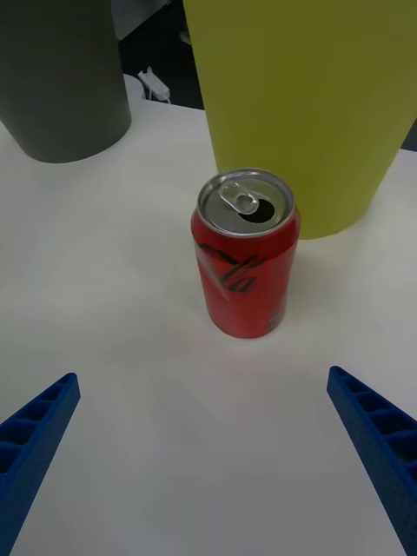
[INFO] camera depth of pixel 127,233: 351 mm
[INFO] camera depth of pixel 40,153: 433 mm
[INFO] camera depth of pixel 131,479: 215 mm
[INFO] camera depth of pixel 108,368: 262 mm
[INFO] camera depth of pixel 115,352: 270 mm
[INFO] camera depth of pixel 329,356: 254 mm
